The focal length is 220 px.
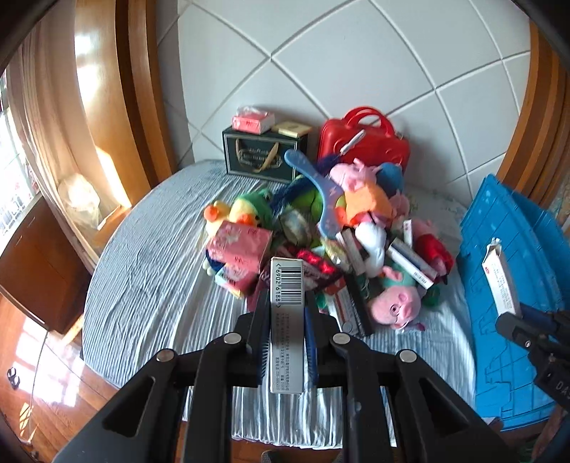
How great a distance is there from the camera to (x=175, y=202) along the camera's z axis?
705 mm

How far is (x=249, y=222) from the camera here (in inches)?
20.17

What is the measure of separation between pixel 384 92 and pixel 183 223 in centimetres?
81.6

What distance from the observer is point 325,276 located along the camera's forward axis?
0.39 metres

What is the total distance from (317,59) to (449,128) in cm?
57.4

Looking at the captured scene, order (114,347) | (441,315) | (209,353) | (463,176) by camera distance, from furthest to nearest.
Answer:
(463,176)
(441,315)
(114,347)
(209,353)

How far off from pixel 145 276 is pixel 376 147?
2.512 ft

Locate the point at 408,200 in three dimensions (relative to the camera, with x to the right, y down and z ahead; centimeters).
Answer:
(40.0, -10.4, 62.8)

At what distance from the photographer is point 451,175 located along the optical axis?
0.77m

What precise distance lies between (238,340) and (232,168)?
793 mm

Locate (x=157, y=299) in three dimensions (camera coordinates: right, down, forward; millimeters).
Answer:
(-311, 163, 452)

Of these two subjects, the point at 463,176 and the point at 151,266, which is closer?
the point at 151,266

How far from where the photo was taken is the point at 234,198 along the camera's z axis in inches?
28.31

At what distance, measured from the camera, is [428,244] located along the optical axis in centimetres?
48.4

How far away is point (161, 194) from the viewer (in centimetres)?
73.4

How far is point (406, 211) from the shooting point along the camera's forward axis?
60.9 cm

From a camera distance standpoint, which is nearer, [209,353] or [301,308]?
[209,353]

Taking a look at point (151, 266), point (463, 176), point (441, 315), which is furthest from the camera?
point (463, 176)

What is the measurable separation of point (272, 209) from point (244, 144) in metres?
0.30

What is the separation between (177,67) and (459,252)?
121.7cm

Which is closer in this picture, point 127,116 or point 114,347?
point 114,347

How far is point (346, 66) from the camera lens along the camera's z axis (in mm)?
574

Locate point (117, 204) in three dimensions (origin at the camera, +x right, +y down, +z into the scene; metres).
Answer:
(-0.977, -0.173, 1.010)
